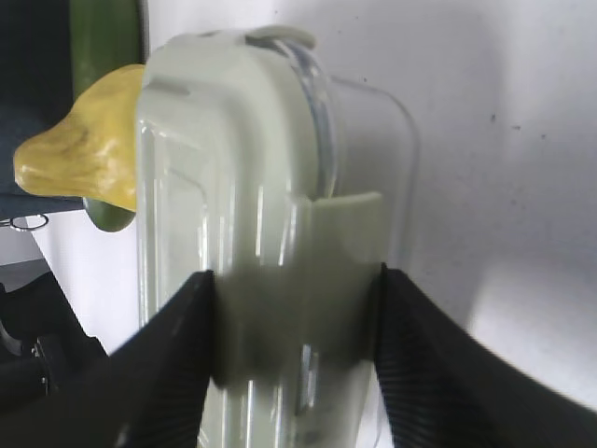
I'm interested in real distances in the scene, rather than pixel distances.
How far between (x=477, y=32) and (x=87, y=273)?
49.8cm

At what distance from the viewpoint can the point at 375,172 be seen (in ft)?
0.50

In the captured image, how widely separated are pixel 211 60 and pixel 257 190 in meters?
0.04

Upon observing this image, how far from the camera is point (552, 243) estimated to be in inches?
4.41

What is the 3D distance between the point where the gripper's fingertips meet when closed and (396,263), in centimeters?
4.5

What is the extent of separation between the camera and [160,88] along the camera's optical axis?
0.420ft

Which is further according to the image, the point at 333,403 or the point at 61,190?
the point at 61,190

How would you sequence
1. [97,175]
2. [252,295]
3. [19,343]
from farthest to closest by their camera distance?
1. [19,343]
2. [97,175]
3. [252,295]

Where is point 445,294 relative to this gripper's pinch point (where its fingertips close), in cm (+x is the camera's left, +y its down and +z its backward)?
(-4.5, 0.1, -1.7)

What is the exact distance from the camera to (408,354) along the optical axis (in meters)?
0.09

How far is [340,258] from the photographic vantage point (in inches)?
3.78

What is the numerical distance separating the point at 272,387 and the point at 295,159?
0.05m

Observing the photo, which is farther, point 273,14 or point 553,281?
point 273,14

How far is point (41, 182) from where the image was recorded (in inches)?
8.16

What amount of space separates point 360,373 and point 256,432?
0.095 ft

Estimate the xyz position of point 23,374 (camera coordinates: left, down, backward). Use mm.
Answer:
(371, 225, -618)

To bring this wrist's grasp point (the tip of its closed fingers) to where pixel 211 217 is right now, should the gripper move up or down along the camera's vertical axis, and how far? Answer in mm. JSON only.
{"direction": "up", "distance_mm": 23}

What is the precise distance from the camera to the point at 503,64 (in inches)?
4.56

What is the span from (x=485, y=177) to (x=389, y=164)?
0.03 metres

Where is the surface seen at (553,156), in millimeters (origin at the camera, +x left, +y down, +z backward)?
(-60, -12, -109)

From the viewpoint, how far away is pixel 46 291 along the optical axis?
1618 millimetres

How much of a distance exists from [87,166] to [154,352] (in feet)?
0.50

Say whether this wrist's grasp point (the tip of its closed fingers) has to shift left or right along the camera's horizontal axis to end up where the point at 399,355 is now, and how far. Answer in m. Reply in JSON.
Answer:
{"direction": "right", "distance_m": 0.022}

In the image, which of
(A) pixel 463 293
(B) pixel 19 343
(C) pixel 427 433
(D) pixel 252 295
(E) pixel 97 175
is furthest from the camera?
(B) pixel 19 343

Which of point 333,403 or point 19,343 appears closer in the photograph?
point 333,403

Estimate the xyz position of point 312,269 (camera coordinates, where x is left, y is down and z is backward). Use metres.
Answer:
(-0.002, 0.013, -0.093)

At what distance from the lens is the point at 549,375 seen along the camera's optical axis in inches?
4.59
